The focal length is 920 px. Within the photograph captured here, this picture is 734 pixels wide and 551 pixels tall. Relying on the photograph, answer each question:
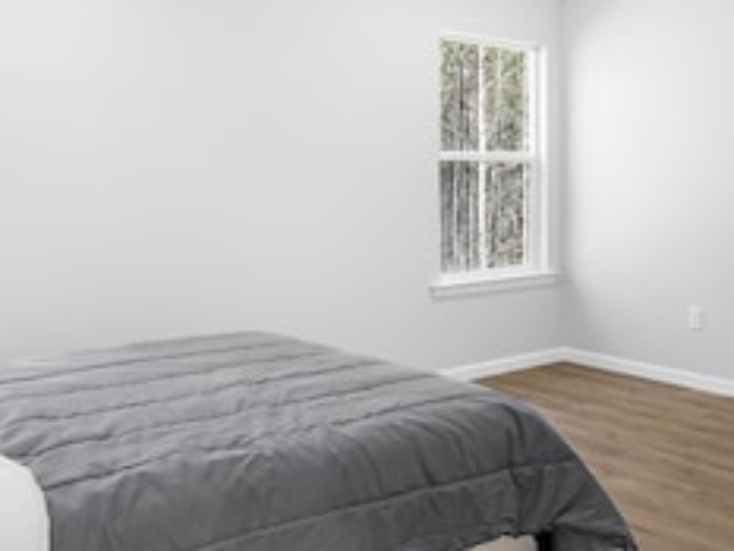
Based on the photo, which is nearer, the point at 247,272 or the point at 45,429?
the point at 45,429

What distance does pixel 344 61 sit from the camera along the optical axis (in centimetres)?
514

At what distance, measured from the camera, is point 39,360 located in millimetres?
3449

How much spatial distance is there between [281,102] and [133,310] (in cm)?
129

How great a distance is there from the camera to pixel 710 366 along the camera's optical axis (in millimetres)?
5310

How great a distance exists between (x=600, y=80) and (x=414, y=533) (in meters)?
4.15

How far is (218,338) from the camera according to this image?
383 cm

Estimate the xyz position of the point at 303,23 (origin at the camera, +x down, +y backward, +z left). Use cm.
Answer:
(-137, -498, 32)

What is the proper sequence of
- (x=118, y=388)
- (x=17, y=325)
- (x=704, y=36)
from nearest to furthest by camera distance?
(x=118, y=388)
(x=17, y=325)
(x=704, y=36)

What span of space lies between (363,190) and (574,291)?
5.93 ft

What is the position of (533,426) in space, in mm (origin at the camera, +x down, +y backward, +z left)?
(431, -2676, -496)

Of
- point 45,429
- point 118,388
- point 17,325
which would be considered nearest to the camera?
point 45,429

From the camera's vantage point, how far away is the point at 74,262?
441 cm

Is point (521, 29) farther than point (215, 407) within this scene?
Yes

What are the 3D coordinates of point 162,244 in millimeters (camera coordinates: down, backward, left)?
(-173, -4638, 936)

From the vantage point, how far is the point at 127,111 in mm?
4479

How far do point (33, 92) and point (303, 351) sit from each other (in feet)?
5.80

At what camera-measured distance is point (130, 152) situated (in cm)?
450

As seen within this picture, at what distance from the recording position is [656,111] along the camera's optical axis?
5452 mm

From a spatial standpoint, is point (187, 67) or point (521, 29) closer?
point (187, 67)

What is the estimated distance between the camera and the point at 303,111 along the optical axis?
5036 mm

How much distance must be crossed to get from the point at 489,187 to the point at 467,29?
104 cm

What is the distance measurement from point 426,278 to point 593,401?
122 centimetres
